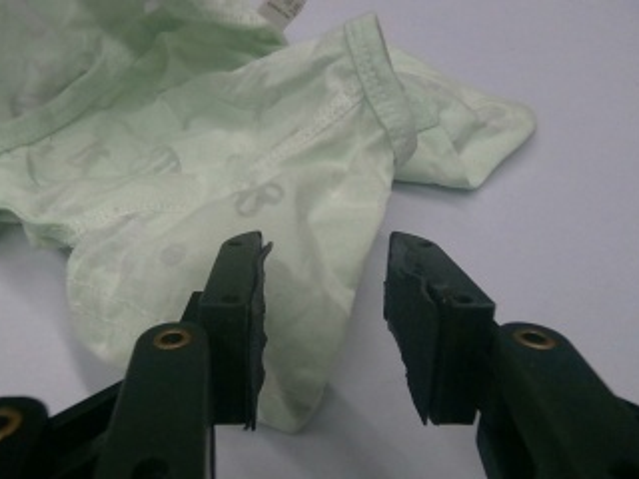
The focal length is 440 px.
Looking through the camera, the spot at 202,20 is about 17.8 centimetres away.
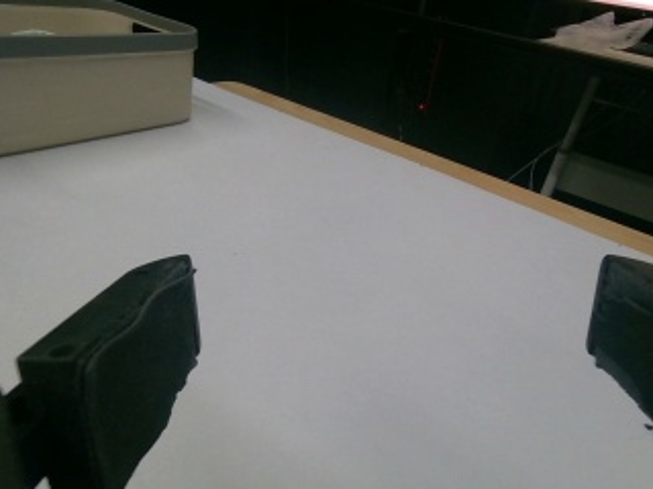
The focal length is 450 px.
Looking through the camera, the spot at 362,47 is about 162.8 centimetres away.
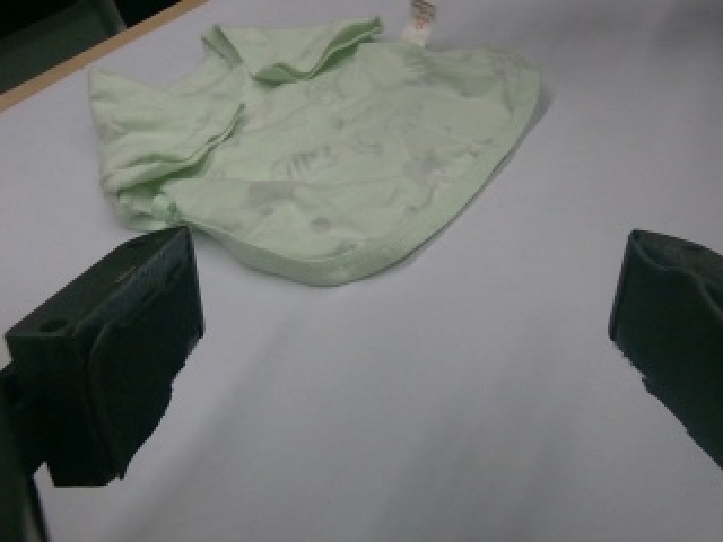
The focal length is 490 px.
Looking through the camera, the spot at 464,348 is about 16.4 centimetres away.
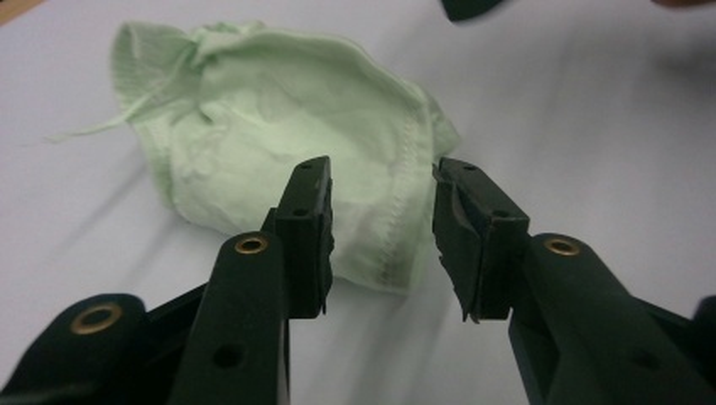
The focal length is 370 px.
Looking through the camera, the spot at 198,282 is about 14.4 centimetres away.
